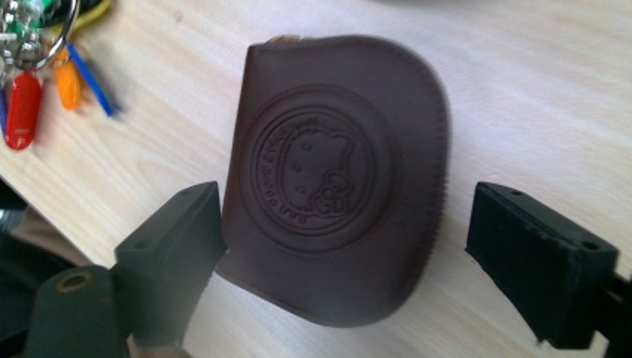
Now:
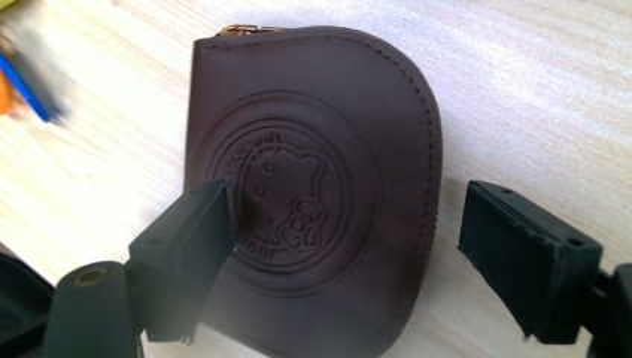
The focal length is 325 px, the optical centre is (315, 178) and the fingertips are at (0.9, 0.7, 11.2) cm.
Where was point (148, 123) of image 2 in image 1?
[197, 118]
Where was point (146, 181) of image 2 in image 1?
[191, 168]
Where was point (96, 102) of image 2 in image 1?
[152, 100]
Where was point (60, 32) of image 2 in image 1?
[130, 42]
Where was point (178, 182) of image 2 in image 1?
[218, 168]
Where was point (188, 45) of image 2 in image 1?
[238, 52]
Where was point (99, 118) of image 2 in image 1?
[153, 114]
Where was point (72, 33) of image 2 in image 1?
[139, 44]
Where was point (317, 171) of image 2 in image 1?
[347, 149]
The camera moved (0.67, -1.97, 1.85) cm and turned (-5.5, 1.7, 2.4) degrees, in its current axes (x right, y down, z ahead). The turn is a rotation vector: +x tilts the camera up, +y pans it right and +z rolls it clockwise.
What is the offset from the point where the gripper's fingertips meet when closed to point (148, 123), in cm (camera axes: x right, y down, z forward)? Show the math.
Same point in image 1: (197, 118)
Lens distortion: small
With the camera's turn undone = (197, 118) rotated by (5.5, -1.7, -2.4) degrees = (180, 90)
Disparity in y = 90 - 123 = -33 px
Pixels from centre = 90 - 178 = -88 px
Depth = (focal length * move down - pixels from centre * move ahead) / disparity = (325 * (-1.97) - (-88) * 1.85) / (-33) = (-640.25 - (-162.8)) / (-33) = -477.45 / (-33) = 14.5 cm
Right of the camera = (x - centre x) * depth / focal length = (148 - 315) * 14.5 / 325 = -7.5 cm
Down from the camera = (y - centre y) * depth / focal length = (123 - 178) * 14.5 / 325 = -2.5 cm
Offset = (right, down, depth) - fingertips = (-7.5, -2.5, 14.5) - (0.9, 0.7, 11.2) = (-8.4, -3.2, 3.3) cm
If I closed now, would that point be between the fingertips? no
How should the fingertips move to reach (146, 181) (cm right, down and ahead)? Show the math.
Same point in image 1: (191, 168)
Lens distortion: small
With the camera's turn undone = (191, 168) rotated by (5.5, -1.7, -2.4) degrees = (178, 142)
Disparity in y = 142 - 181 = -39 px
Pixels from centre = 142 - 178 = -36 px
Depth = (focal length * move down - pixels from centre * move ahead) / disparity = (325 * (-1.97) - (-36) * 1.85) / (-39) = (-640.25 - (-66.6)) / (-39) = -573.65 / (-39) = 14.7 cm
Right of the camera = (x - centre x) * depth / focal length = (146 - 315) * 14.7 / 325 = -7.6 cm
Down from the camera = (y - centre y) * depth / focal length = (181 - 178) * 14.7 / 325 = 0.1 cm
Offset = (right, down, depth) - fingertips = (-7.6, 0.1, 14.7) - (0.9, 0.7, 11.2) = (-8.5, -0.6, 3.5) cm
If I closed now, would that point be between the fingertips? no
